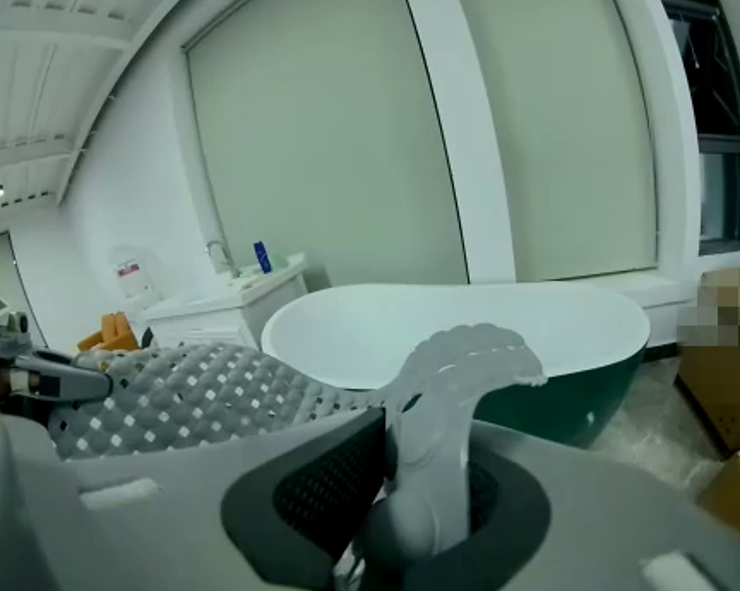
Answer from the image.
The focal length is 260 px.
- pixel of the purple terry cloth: purple terry cloth not found
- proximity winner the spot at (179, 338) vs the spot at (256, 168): the spot at (179, 338)
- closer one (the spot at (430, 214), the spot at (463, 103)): the spot at (463, 103)
